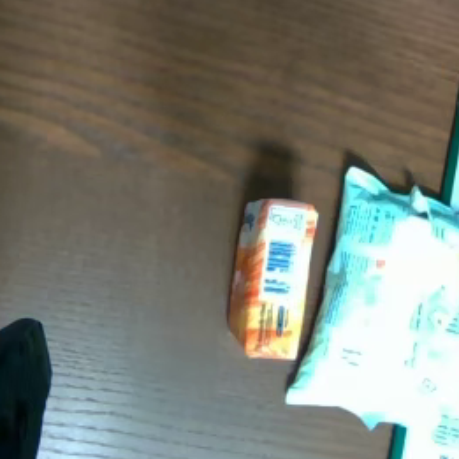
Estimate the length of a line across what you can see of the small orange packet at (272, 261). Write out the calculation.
True size ≈ 7.4 cm
Edge pixels: (259, 358), (281, 201)
Size in the image = sqrt((281 - 259)^2 + (358 - 201)^2) = 159 px
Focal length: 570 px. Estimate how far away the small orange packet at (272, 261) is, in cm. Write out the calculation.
Distance = focal length * true size / size in the image = 570 * 7.4 / 159 = 26.5 cm
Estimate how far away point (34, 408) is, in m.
0.091
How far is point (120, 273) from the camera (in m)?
0.308
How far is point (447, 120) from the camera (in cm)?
35.8
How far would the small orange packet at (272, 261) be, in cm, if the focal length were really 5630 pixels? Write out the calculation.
Distance = focal length * true size / size in the image = 5630 * 7.4 / 159 = 262.0 cm
